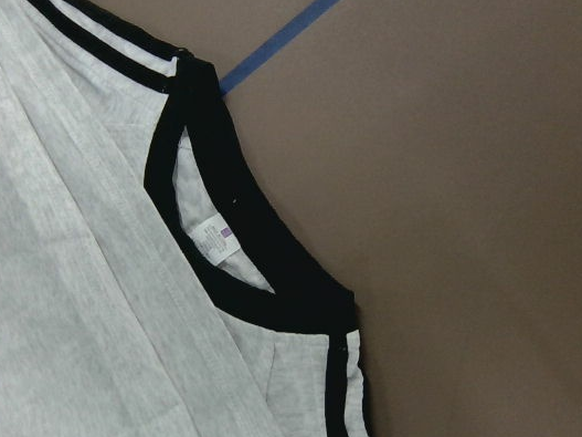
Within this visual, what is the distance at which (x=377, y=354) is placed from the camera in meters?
0.272

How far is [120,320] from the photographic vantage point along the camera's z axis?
308 millimetres

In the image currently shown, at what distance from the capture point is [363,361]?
27.3 cm

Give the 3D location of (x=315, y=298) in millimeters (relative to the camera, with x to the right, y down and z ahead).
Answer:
(13, 44, 281)

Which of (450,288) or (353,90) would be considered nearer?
(450,288)

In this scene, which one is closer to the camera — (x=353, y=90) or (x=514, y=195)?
(x=514, y=195)

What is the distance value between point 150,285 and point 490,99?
220 mm

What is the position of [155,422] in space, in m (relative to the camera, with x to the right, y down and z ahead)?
(-0.079, 0.118, 0.294)

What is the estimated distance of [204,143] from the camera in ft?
1.008

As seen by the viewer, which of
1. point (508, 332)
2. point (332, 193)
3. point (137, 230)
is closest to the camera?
point (508, 332)

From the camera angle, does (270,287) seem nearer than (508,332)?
No

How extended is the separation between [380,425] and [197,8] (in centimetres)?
26.6

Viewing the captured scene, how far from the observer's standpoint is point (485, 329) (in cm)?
26.1

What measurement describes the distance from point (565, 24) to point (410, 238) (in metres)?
0.137

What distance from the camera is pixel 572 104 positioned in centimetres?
26.3

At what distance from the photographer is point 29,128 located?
32.0 centimetres

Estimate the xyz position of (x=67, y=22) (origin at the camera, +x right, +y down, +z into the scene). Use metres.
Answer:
(-0.149, -0.131, 0.342)

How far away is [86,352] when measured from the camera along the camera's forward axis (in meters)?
0.312

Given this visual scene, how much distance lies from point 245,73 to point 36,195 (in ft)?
0.501

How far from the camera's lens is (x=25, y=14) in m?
0.351

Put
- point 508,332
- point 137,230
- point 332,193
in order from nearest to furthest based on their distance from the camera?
point 508,332 → point 332,193 → point 137,230

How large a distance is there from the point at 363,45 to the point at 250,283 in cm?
15.0

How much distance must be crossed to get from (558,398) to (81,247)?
0.281 metres
